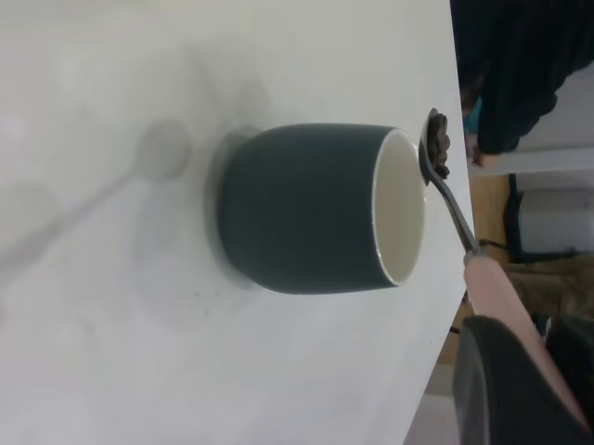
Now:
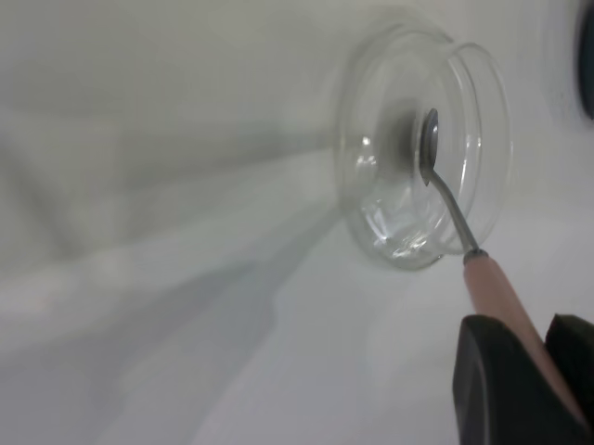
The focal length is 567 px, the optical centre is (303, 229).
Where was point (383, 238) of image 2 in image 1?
out of view
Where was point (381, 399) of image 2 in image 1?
out of view
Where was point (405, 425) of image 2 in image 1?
out of view
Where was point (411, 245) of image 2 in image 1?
out of view
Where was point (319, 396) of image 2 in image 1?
out of view
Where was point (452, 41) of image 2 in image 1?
out of view
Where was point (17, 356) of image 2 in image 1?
out of view
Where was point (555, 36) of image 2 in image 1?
[166, 237]
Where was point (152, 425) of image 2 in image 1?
out of view
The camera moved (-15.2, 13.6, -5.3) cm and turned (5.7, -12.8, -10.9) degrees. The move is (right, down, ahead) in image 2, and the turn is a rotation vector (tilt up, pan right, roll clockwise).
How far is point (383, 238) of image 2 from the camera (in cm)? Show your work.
Same point in image 1: out of view, so can't triangulate
Depth by eye ≈ 21.9 cm
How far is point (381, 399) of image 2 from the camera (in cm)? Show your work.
Same point in image 1: out of view, so can't triangulate
Depth by eye ≈ 22.9 cm
